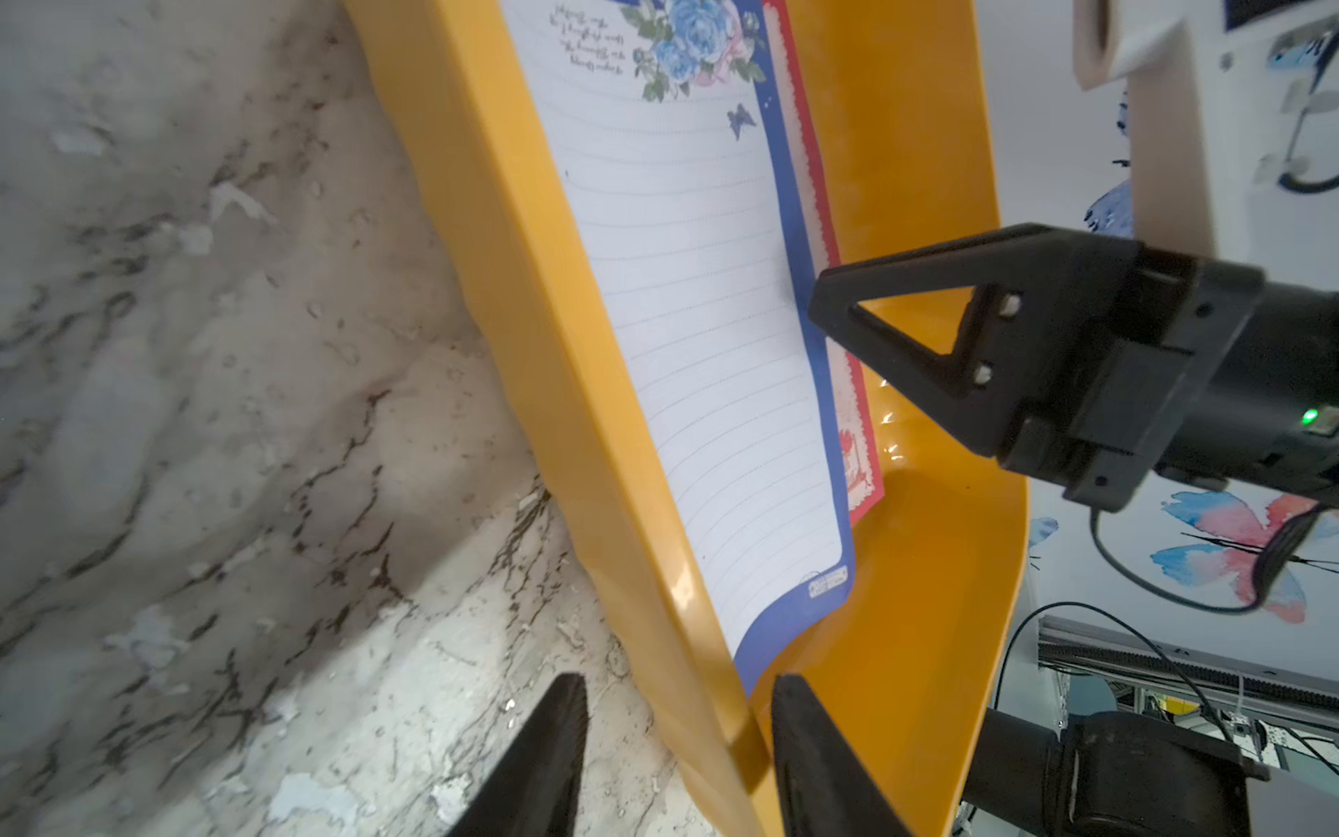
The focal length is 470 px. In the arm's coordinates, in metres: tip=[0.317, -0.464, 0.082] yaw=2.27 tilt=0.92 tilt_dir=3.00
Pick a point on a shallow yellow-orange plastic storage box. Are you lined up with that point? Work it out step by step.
Shallow yellow-orange plastic storage box: at (895, 660)
Going straight down, the gripper lands at: (676, 692)
Error right in the picture ≈ 0.158 m
Error up in the picture ≈ -0.039 m (measured in the arm's xy plane; from this camera angle, the point appears above the landing spot)
Picture right, in the arm's axes = (cos(yaw), sin(yaw)) = (cos(2.27), sin(2.27)) = (-0.644, 0.765)
Picture up, in the arm's axes = (-sin(yaw), cos(yaw)) = (-0.765, -0.644)
Move = error right * picture right + error up * picture up = 0.158 * (-0.644, 0.765) + (-0.039) * (-0.765, -0.644) = (-0.072, 0.146) m
New position = tip + move = (0.317, -0.464) + (-0.072, 0.146) = (0.245, -0.318) m
Distance to move = sqrt((-0.072)^2 + 0.146^2) = 0.163 m
Lined up (within 0.02 m)? 0.163 >= 0.02, so no
